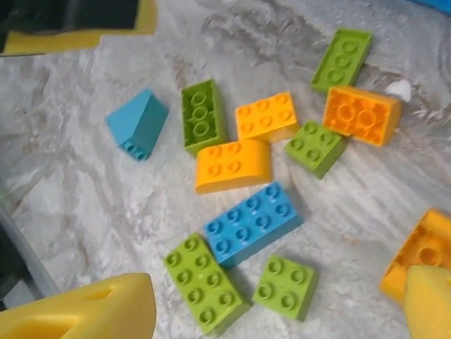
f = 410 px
Suppose the small green brick at (x=217, y=305) slid a tiny bit right within the picture. Would its on-screen distance from the orange brick at (x=362, y=114) grow?

no

If the small green brick at (x=217, y=305) were moved slightly leftward in the frame, would it get farther from the orange brick at (x=362, y=114) in the image?

yes

